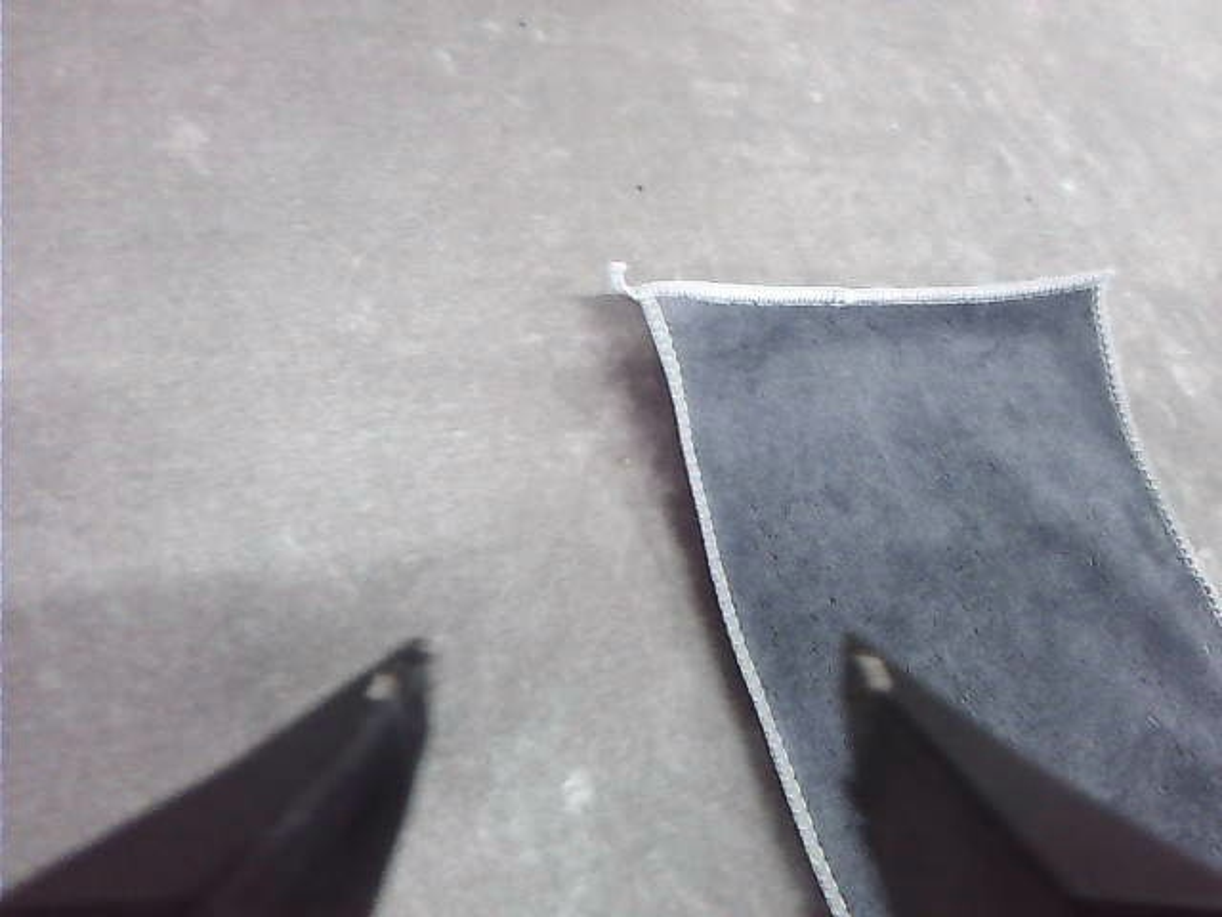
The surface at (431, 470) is 0 mm above the table.
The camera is 236 mm above the table.
